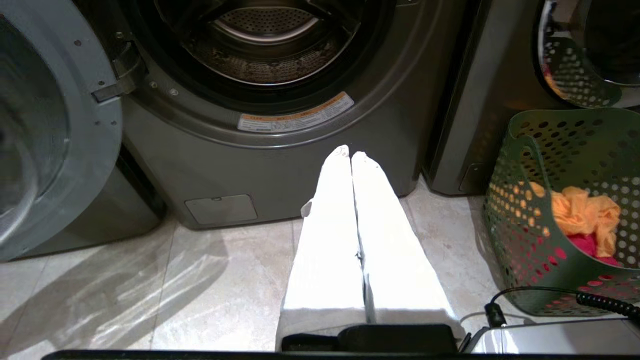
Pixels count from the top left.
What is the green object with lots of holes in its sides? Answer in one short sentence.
It is a plastic laundry basket.
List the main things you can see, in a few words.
Washing machine, open door, second machine, laundry basket, clothes, gripper fingers, tiled floor
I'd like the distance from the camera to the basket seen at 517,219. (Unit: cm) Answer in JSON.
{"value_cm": 64.2}
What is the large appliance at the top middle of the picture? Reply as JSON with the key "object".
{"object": "front-loading washing machine"}
